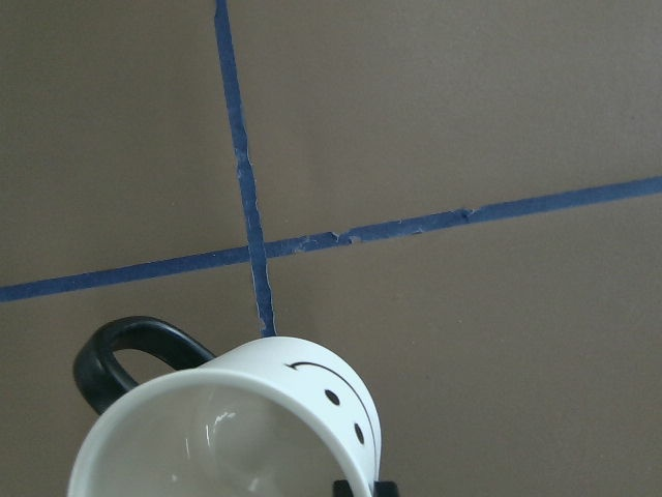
The spot at pixel 245,252 is how far from the camera? -> roughly 30.0 centimeters
Find the depth of the spot at pixel 408,217. -> roughly 29.5 centimeters
Measure the spot at pixel 522,278 to the spot at pixel 470,414, straight line. -> roughly 8.6 centimeters
Is the spot at pixel 462,399 at less than 10 centimeters from the camera? Answer yes or no. -> no
